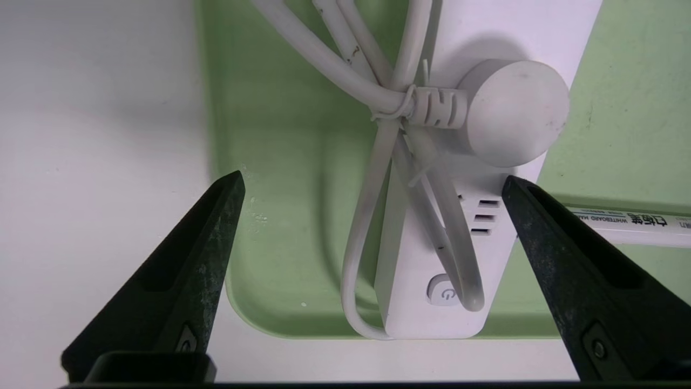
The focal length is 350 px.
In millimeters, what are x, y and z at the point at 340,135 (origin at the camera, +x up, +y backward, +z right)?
(26, -146, -2)

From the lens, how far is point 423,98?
0.315ft

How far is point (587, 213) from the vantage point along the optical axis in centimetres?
16.1

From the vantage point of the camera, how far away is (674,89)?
14.5 cm

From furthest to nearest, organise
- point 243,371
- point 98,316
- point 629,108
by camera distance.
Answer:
point 243,371 > point 629,108 > point 98,316

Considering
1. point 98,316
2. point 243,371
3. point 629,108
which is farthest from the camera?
point 243,371

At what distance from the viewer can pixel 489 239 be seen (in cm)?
13.8

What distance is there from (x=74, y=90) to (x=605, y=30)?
207 millimetres

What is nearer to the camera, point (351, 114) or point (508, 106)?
point (508, 106)

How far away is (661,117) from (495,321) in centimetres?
12.9

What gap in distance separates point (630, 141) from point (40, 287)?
0.29 m

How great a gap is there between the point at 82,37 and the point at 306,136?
0.289 feet

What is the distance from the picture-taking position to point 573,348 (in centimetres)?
8.4

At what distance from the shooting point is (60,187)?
0.495 ft

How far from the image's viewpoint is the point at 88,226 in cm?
16.0

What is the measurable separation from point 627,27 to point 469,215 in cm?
9.5

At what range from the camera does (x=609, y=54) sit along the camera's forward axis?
0.14 m

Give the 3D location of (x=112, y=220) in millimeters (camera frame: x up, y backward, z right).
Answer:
(-11, -160, -108)

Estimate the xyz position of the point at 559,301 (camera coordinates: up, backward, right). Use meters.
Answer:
(-0.027, -0.090, 0.056)

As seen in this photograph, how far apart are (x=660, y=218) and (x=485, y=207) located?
0.10 metres

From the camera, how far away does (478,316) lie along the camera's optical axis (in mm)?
159

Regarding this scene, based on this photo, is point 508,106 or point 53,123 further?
point 53,123

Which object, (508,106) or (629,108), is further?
(629,108)
